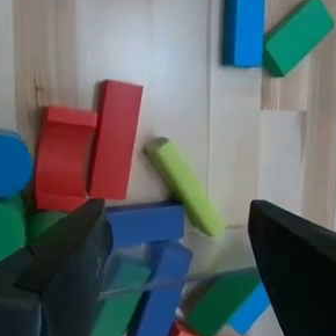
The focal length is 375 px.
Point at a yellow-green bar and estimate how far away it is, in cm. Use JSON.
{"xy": [187, 185], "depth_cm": 24.6}
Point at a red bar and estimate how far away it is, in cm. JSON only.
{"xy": [116, 140], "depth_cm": 23.6}
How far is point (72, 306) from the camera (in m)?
0.073
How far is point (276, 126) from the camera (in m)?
0.291
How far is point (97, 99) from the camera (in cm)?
24.5
